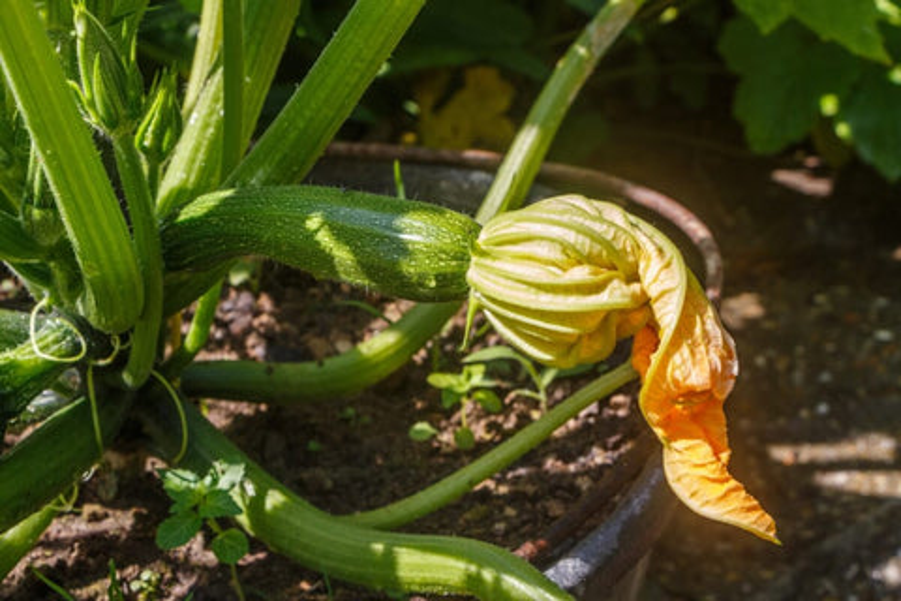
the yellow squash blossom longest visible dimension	0.155 meters.
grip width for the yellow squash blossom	0.061 meters.
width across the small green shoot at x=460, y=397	0.037 meters.
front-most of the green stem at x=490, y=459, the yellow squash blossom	The yellow squash blossom.
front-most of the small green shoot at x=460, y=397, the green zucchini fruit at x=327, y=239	The green zucchini fruit.
